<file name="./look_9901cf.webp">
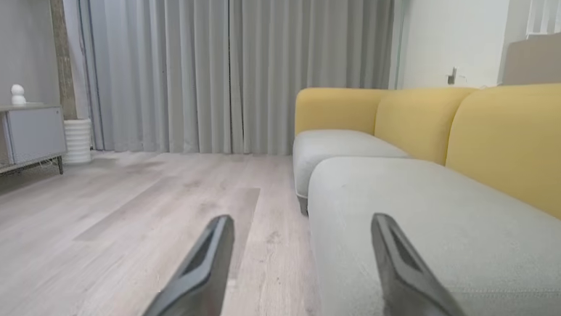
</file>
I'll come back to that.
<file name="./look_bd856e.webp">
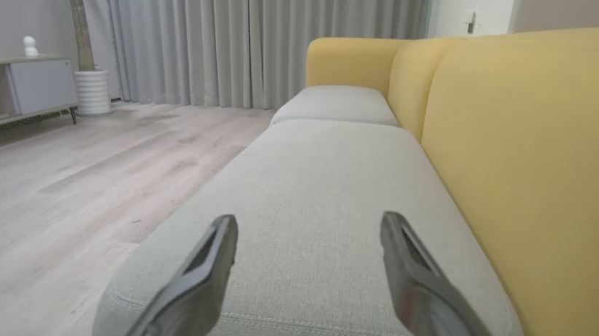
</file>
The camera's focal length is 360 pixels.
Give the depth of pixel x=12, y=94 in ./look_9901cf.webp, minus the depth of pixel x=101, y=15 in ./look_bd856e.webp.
-0.97m
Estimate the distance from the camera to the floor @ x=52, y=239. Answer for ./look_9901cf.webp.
~1.47m
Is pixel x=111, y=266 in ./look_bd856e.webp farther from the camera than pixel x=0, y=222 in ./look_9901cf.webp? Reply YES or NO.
NO
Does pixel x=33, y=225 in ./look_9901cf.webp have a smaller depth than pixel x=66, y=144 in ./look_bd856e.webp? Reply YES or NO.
YES
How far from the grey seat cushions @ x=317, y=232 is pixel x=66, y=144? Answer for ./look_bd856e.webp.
~2.26m
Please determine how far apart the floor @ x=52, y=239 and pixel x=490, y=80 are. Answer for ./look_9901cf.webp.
~2.13m
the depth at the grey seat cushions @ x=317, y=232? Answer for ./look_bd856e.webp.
~0.54m
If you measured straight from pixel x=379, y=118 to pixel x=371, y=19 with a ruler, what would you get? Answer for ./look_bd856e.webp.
~2.00m
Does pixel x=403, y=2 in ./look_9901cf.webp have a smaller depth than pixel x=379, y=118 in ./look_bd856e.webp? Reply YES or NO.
NO
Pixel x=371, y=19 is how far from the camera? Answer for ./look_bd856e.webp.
~3.20m
